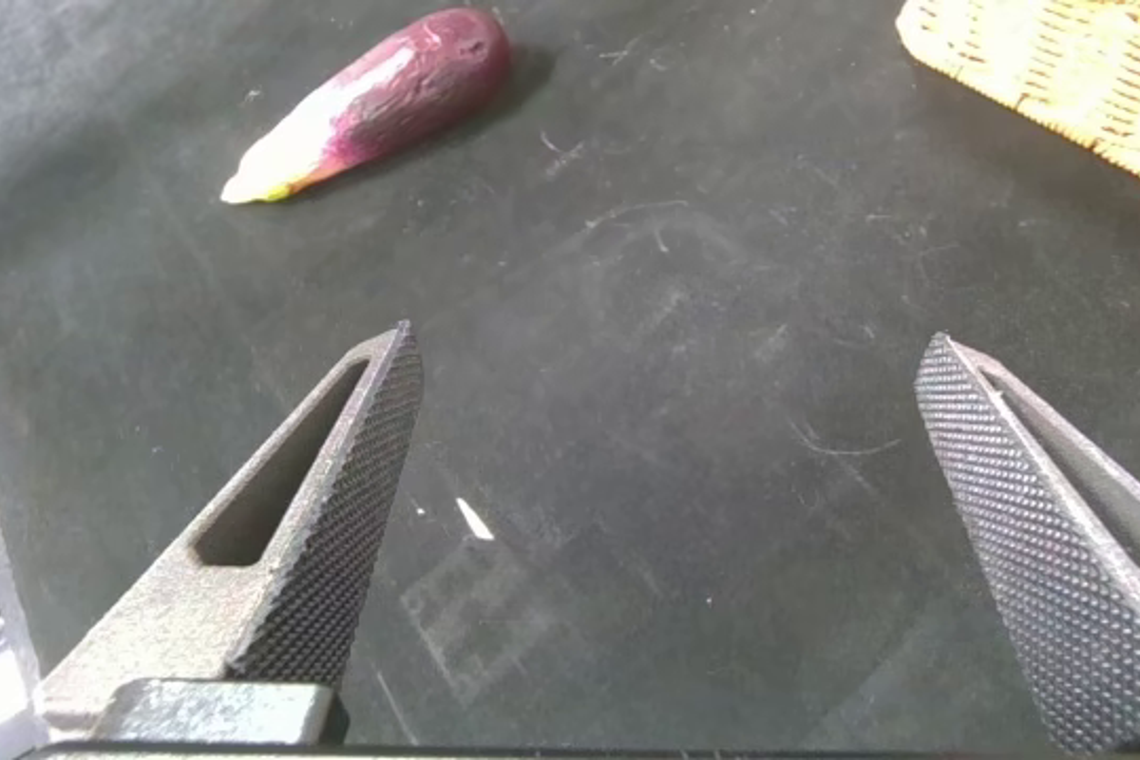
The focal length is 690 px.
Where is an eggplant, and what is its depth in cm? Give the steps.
Pixel: (433, 72)
Edge pixels: (339, 73), (384, 152)
Apparent span = sqrt((384 - 339)^2 + (152 - 73)^2) = 91 px
Physical span ≈ 4.2 cm
Depth = focal length * physical span / apparent span = 690 * 4.2 / 91 = 31.8 cm
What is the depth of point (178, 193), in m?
0.385
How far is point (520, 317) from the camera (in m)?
0.294
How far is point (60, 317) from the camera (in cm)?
37.6
